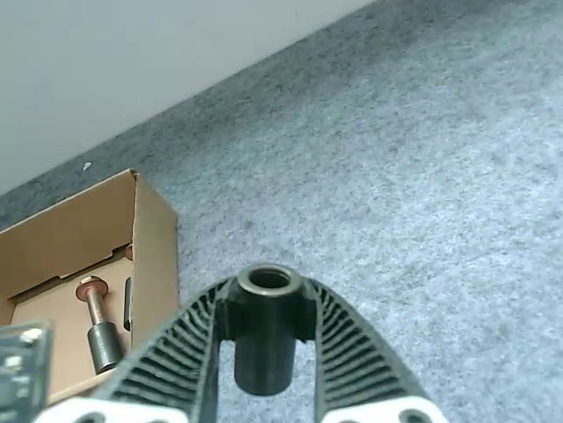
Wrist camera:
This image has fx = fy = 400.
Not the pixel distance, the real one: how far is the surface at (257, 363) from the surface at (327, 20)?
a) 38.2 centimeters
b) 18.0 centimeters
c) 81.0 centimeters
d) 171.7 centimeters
a) 38.2 centimeters
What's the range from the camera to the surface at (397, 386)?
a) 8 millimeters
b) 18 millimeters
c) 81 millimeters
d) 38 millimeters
c) 81 millimeters
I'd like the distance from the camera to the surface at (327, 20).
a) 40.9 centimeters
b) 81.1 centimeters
a) 40.9 centimeters
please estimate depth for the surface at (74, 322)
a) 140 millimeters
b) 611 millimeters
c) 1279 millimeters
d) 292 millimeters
d) 292 millimeters
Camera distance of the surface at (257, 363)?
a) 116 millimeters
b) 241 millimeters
a) 116 millimeters
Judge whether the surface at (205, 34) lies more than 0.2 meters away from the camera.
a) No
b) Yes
b) Yes
